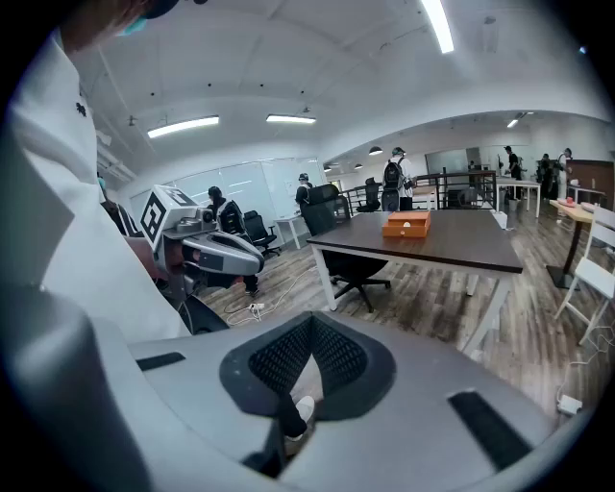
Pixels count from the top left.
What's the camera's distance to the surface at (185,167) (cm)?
254.5

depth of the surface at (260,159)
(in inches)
142.3

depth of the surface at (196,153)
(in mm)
2625

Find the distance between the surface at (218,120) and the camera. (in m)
1.930

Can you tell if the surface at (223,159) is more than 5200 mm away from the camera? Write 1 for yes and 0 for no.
0

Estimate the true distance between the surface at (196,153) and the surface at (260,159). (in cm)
168.2

